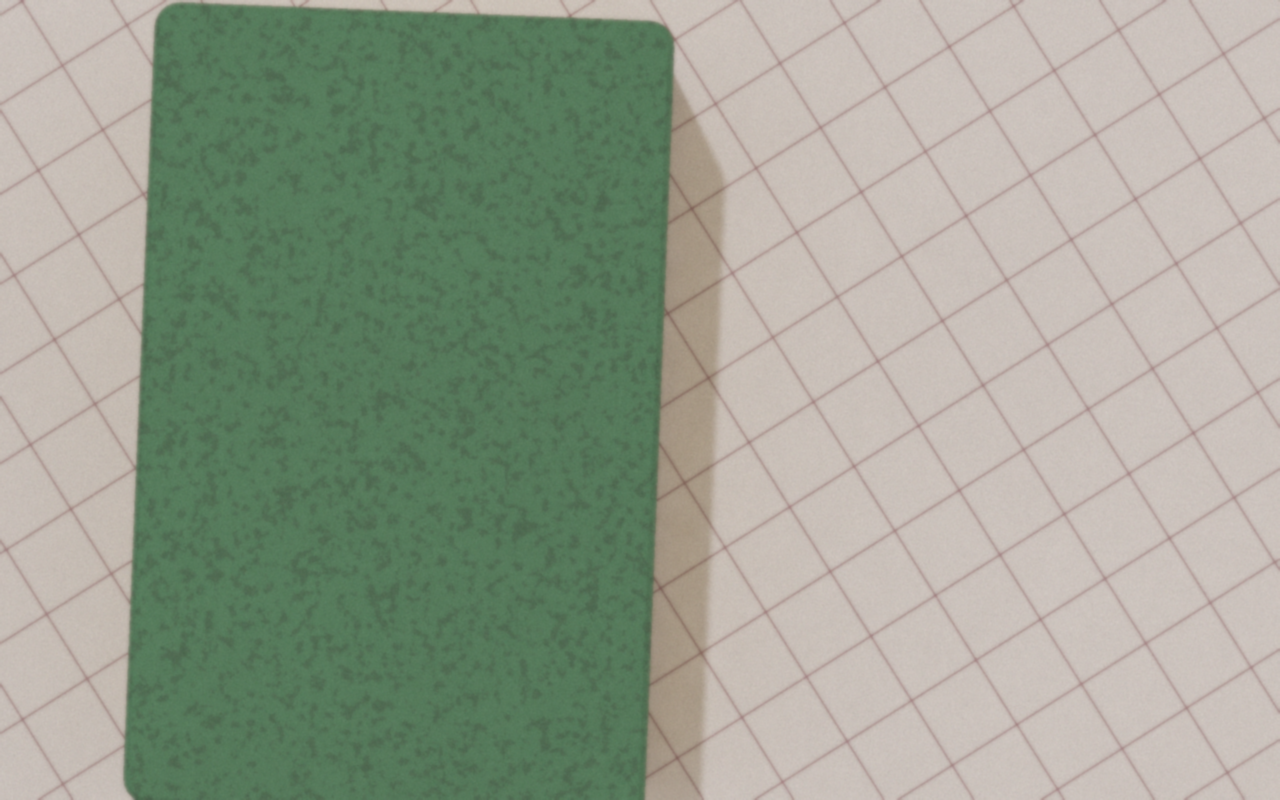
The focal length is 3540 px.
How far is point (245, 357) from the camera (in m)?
0.497
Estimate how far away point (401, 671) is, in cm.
49.7
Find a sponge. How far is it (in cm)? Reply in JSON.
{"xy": [398, 405], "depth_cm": 49.7}
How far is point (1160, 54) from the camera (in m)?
0.538
